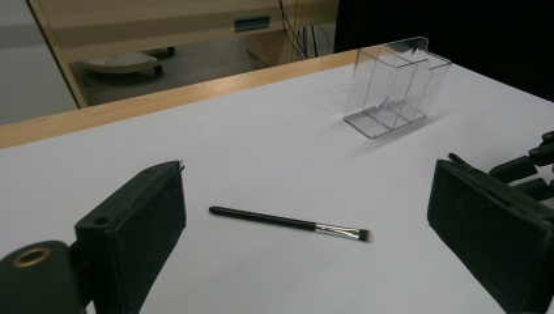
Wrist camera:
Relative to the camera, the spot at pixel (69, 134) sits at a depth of thirty-five centimetres.
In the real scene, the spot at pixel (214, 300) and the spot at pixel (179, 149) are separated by nineteen centimetres, point to point.
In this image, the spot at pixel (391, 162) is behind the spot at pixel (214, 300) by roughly thirteen centimetres.
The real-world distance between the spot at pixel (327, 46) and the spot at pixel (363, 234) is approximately one hundred ninety-three centimetres.
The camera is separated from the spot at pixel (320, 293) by twenty-two centimetres.
